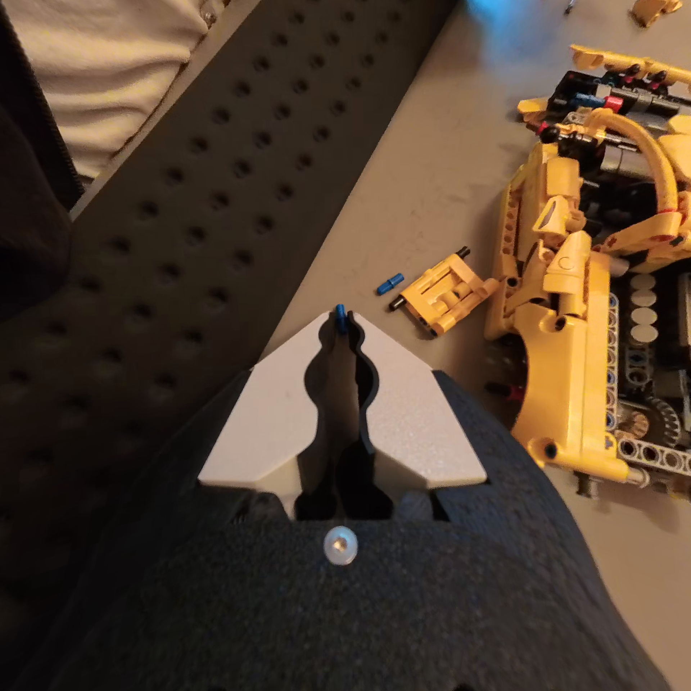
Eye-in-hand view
point (441, 78) z-depth: 20 centimetres
depth of point (242, 29): 16 centimetres
which farther point (364, 425) or point (569, 171): point (569, 171)
